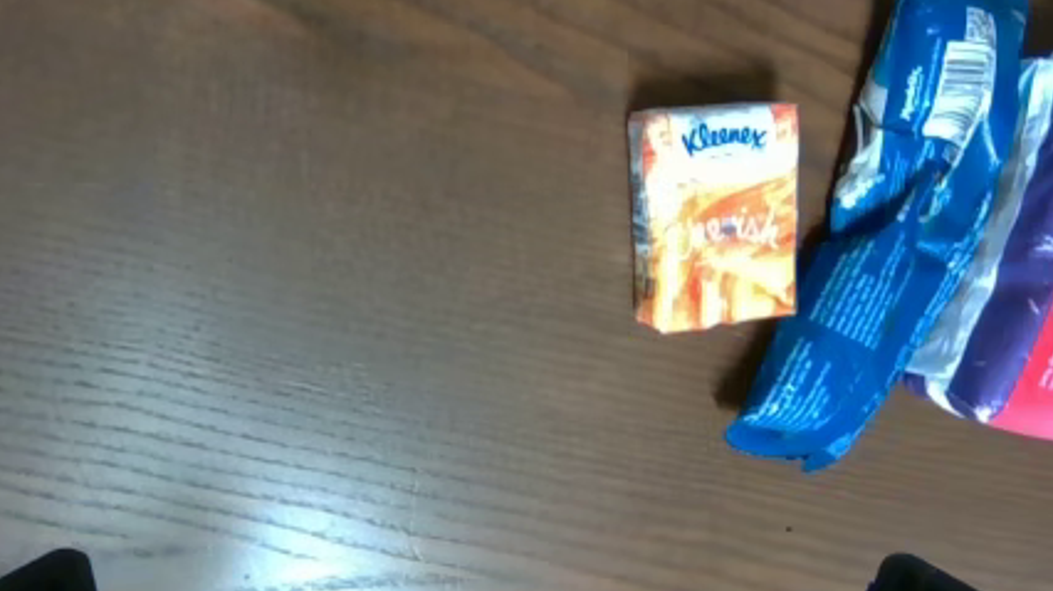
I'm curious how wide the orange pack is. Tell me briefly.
Around 55 mm across.

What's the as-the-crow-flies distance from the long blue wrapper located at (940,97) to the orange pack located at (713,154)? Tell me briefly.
Just about 83 mm.

